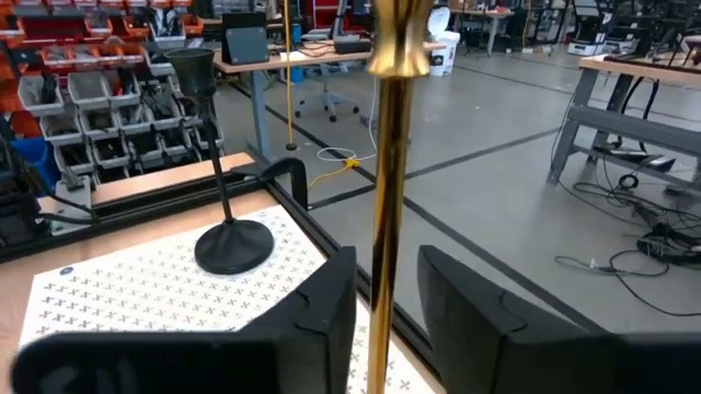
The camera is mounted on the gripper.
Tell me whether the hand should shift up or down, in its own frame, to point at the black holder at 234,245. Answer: down
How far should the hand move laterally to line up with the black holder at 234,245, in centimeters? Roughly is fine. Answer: 11cm to the left
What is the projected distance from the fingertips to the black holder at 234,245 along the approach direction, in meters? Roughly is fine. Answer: about 0.17m
